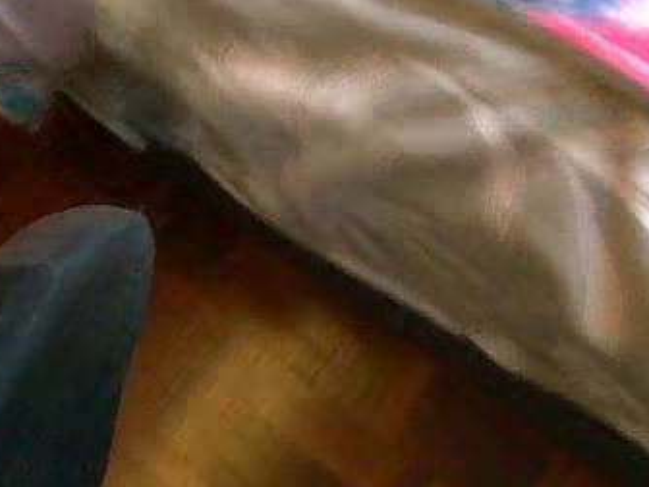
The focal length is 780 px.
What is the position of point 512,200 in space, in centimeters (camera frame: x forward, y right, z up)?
(35.5, 8.7, 2.0)

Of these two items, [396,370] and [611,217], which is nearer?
[611,217]

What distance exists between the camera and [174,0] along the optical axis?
435 mm

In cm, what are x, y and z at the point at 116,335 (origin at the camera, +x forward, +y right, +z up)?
(9.3, -2.4, -1.0)

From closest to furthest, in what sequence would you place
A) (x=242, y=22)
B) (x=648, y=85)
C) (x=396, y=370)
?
(x=648, y=85) → (x=242, y=22) → (x=396, y=370)

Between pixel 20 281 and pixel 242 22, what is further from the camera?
pixel 242 22

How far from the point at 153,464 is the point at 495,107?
63.9 cm

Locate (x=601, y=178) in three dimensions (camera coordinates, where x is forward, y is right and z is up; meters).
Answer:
(0.324, 0.119, 0.028)

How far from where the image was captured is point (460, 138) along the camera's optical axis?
35.9cm

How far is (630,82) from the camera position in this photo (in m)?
0.31

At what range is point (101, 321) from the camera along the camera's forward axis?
0.286 ft

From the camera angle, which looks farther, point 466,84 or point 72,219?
point 466,84

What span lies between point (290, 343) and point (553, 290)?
0.52 m

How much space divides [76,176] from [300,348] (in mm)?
312

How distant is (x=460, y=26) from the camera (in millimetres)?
345

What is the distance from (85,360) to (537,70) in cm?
29.0

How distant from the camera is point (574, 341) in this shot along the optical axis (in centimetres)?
37.8

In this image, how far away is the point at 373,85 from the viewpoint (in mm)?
372

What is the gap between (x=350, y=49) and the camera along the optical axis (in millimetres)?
374

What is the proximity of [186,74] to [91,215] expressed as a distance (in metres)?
0.39

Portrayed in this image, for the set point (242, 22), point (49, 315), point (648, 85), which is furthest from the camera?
point (242, 22)

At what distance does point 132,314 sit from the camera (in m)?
0.10
